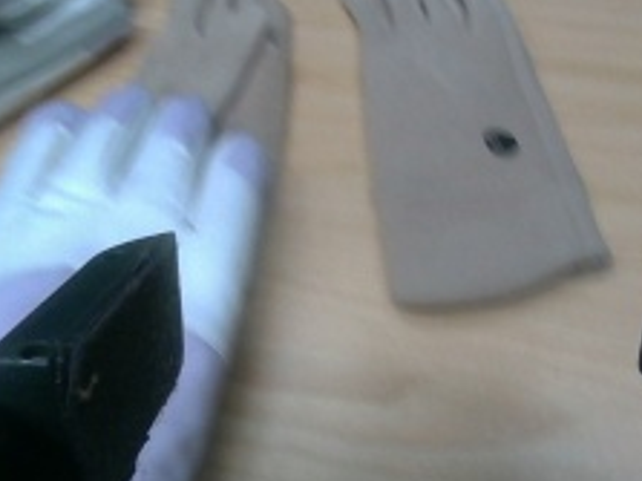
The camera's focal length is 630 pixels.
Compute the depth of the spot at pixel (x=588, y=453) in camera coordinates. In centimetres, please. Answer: roughly 19.3 centimetres
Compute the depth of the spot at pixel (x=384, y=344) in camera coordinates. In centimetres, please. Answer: roughly 22.5 centimetres
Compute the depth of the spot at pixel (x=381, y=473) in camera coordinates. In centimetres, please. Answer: roughly 19.6 centimetres
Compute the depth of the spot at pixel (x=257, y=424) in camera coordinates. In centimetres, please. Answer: roughly 21.1 centimetres
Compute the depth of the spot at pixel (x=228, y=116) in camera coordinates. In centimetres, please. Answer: roughly 29.7 centimetres
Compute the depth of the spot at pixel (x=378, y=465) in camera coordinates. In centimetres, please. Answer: roughly 19.8 centimetres
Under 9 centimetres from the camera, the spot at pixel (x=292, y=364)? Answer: no
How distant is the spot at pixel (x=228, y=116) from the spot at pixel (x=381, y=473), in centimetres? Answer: roughly 17.7 centimetres
